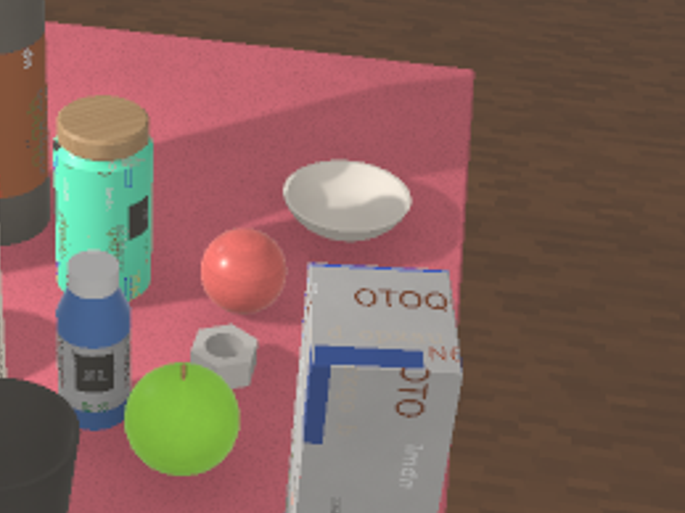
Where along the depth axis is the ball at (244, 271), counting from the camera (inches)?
Depth: 39.8 inches.

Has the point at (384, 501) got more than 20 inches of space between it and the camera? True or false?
true

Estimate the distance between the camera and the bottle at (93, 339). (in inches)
35.5 inches.

